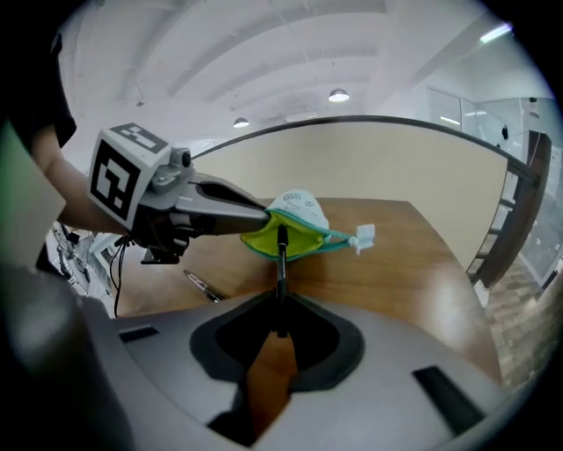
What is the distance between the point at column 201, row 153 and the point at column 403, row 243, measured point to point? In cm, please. 88.0
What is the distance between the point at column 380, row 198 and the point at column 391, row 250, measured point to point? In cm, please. 27.7
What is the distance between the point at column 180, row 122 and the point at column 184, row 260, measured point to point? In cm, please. 530.3
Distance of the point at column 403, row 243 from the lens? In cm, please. 21.0
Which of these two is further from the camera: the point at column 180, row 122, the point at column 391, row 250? point at column 180, row 122
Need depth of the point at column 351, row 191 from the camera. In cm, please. 42.9
